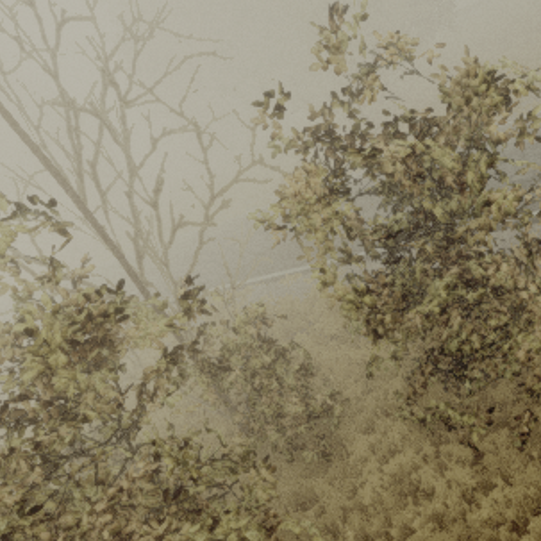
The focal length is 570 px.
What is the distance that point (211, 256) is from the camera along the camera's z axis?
79.8 feet

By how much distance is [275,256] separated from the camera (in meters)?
19.8

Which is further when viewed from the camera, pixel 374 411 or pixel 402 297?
pixel 374 411

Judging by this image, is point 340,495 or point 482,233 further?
point 340,495

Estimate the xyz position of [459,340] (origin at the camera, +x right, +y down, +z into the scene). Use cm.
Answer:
(215, 79, 615)

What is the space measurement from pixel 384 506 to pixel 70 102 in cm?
746

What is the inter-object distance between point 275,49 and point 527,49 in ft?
49.7

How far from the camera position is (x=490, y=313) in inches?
260

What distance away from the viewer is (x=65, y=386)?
16.8 ft

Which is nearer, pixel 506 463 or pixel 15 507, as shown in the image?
pixel 15 507

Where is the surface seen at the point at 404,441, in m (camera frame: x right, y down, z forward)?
(2.11, 2.71, 8.49)

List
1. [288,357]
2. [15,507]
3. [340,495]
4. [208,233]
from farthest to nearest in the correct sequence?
[208,233]
[288,357]
[340,495]
[15,507]

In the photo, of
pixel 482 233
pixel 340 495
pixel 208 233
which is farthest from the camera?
pixel 208 233

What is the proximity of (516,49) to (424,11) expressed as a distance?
25.3ft

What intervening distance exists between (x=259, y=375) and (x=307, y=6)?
22979mm

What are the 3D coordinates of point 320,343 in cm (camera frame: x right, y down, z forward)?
(119, 172, 1299)

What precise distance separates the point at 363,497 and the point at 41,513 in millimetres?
4743

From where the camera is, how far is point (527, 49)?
1026 inches

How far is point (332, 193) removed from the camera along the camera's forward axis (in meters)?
6.10
